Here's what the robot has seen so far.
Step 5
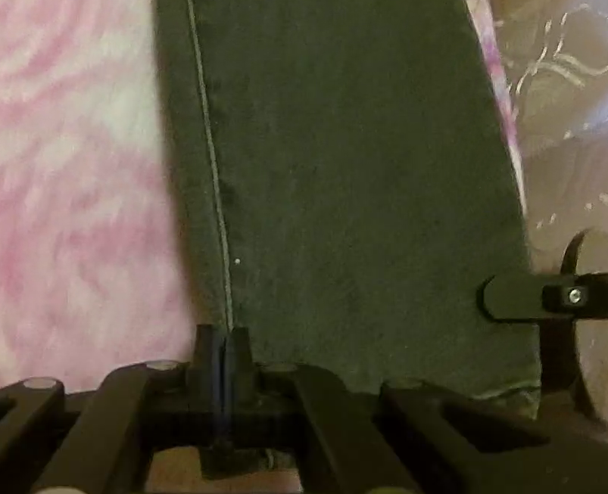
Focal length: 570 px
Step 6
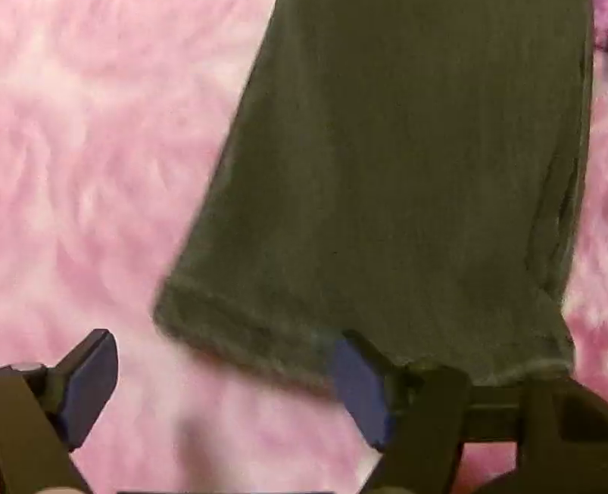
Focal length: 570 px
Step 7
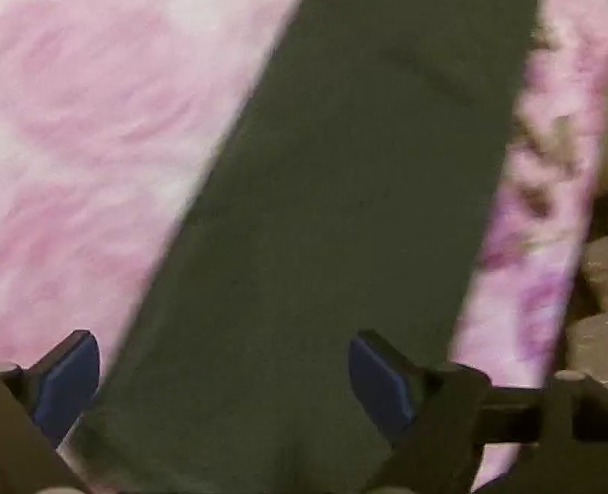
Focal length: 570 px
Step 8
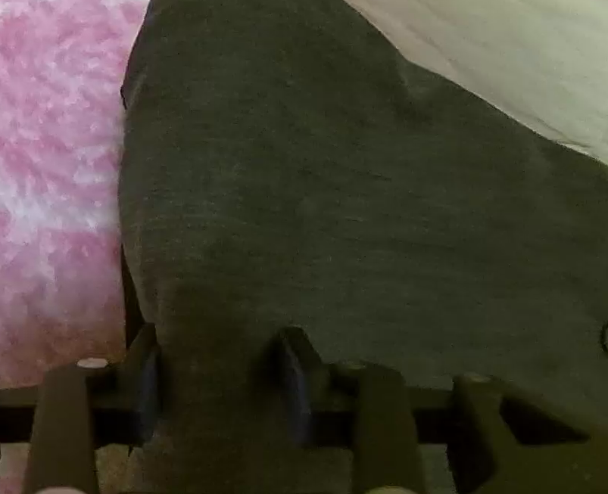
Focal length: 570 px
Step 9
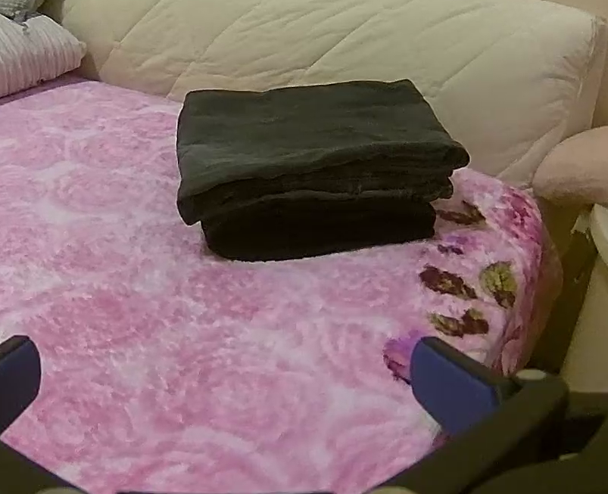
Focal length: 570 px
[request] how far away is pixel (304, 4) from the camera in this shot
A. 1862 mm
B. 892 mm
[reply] B
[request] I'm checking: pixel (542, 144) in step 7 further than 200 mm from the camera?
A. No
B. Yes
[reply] B
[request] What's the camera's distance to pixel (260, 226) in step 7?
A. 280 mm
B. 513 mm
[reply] A
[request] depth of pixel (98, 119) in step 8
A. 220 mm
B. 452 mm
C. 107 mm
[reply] A
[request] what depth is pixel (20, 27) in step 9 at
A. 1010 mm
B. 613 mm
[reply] A
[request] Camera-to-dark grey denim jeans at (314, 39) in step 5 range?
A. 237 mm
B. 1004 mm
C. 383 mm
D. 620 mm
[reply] A
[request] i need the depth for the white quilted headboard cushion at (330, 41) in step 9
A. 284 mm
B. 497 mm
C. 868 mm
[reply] C
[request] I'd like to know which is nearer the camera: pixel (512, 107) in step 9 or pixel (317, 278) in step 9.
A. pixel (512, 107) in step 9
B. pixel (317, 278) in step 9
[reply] B
